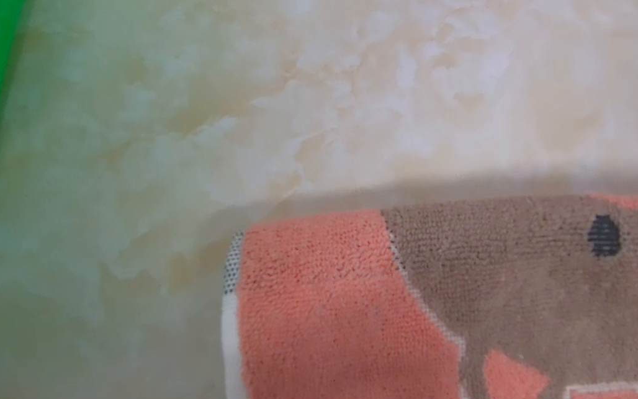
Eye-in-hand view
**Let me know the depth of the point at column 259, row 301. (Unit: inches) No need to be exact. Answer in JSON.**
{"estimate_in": 5}

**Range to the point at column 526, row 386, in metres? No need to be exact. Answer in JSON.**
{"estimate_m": 0.12}

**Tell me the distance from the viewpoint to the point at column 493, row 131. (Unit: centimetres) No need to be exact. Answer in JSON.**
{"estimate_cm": 16}

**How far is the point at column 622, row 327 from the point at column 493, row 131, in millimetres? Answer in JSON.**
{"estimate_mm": 83}

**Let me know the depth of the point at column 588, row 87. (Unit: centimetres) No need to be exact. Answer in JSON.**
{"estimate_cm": 16}

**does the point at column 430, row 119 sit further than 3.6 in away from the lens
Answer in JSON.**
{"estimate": true}

